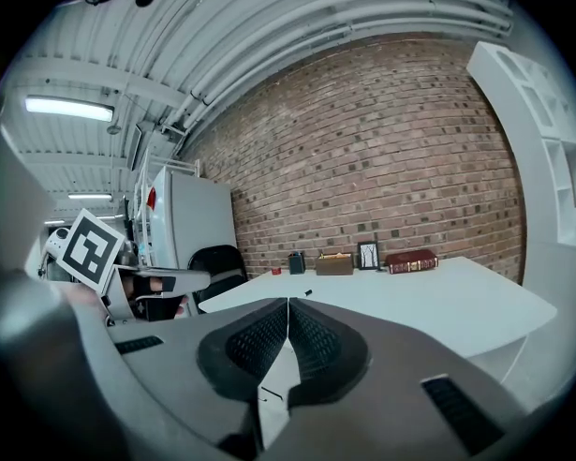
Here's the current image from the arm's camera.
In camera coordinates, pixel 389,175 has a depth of 64.7 centimetres.
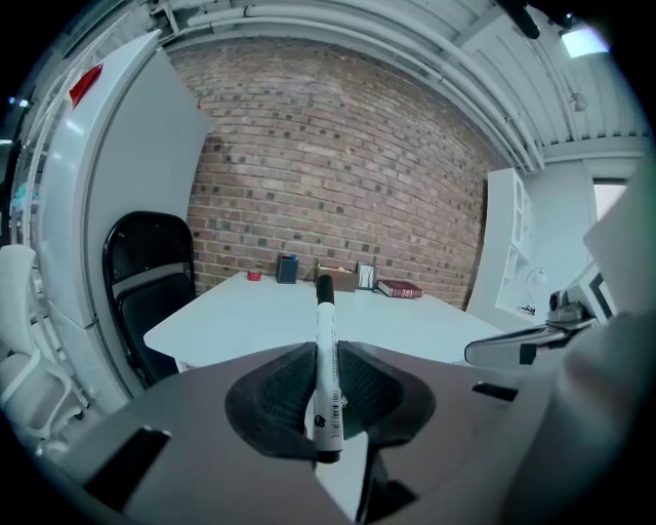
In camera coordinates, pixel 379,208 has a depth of 83.7 centimetres.
